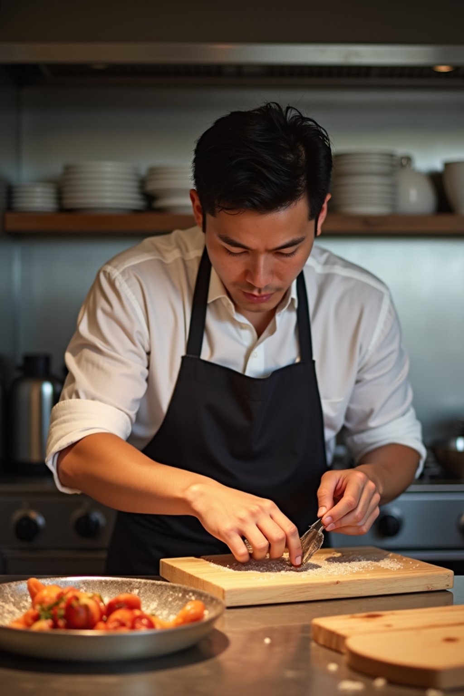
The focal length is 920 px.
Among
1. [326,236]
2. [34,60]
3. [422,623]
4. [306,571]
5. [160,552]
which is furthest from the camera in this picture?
[326,236]

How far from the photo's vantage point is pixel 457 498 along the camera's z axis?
98.0 inches

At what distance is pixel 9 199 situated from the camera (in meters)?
2.92

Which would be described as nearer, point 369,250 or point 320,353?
point 320,353

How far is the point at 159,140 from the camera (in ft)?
10.1

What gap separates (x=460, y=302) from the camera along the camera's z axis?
123 inches

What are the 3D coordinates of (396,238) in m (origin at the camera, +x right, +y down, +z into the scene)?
(0.56, -0.37, 3.09)

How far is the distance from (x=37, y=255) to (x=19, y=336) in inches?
10.9

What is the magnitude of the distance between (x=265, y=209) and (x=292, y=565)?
23.1 inches

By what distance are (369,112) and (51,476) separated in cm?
159

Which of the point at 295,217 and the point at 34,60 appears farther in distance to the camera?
the point at 34,60

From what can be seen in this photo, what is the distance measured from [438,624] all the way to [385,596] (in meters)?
0.25

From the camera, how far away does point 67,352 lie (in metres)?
1.83

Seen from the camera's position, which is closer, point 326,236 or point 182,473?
point 182,473

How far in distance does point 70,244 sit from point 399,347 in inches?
57.1

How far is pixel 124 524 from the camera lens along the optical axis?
75.4 inches

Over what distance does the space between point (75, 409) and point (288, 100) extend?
171 cm

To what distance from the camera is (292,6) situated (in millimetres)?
2625

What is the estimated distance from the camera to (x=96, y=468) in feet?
5.27

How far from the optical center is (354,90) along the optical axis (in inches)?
121

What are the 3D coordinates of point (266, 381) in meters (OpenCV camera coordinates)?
(0.07, 0.07, 1.83)

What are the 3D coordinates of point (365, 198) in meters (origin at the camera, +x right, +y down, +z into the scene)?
(0.40, -0.45, 2.77)

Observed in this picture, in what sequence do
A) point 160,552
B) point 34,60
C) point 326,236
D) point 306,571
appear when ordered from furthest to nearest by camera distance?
point 326,236
point 34,60
point 160,552
point 306,571
